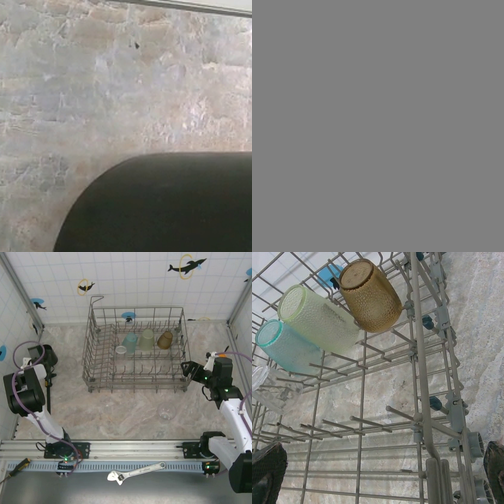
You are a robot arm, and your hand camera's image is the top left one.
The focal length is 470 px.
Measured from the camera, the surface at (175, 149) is one hundred sixty-five millimetres away.
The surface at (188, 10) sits one hundred seventy-three millimetres from the camera.
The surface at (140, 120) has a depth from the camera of one hundred fifty-six millimetres.
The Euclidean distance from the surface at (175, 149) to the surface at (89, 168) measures thirty-six millimetres.
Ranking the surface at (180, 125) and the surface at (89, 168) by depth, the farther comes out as the surface at (180, 125).
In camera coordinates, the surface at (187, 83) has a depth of one hundred seventy millimetres.
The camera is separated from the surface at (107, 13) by one hundred fifty millimetres.
